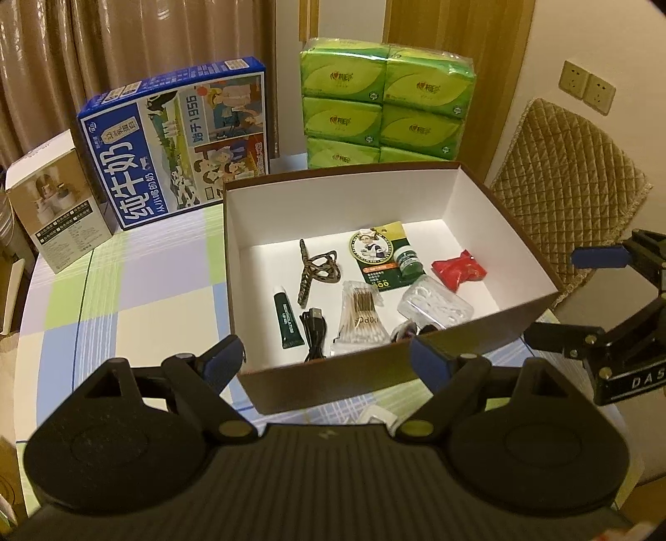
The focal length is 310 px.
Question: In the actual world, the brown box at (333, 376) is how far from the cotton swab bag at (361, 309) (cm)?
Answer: 12.1 cm

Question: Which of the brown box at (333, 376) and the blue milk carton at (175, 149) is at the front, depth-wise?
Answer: The brown box

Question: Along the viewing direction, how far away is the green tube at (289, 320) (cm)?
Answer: 35.8 cm

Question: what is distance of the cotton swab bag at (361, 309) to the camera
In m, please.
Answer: 0.349 m

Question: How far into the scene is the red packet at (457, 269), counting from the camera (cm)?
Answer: 40.1 cm

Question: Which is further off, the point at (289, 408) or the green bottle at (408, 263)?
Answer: The green bottle at (408, 263)

